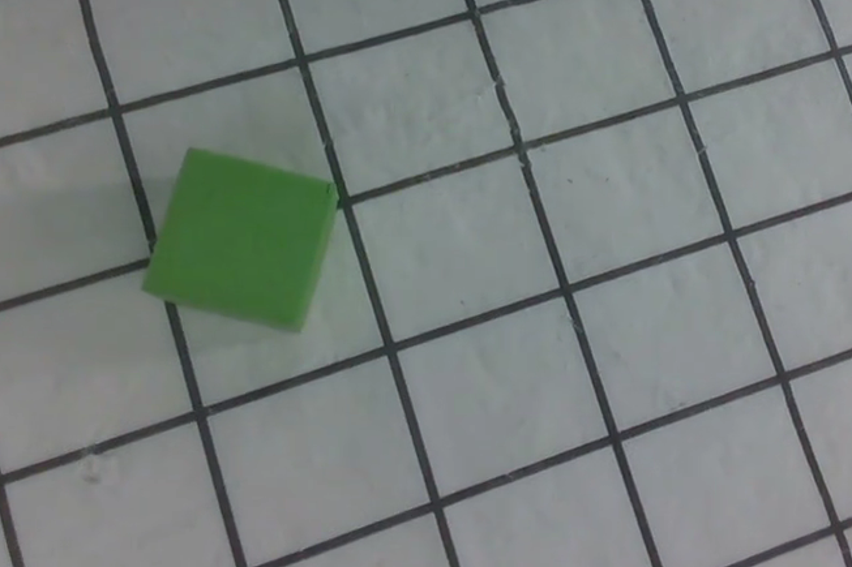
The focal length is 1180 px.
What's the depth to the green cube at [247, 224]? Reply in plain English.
Roughly 266 millimeters from the viewpoint.
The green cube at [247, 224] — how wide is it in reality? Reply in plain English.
Close to 36 millimeters.
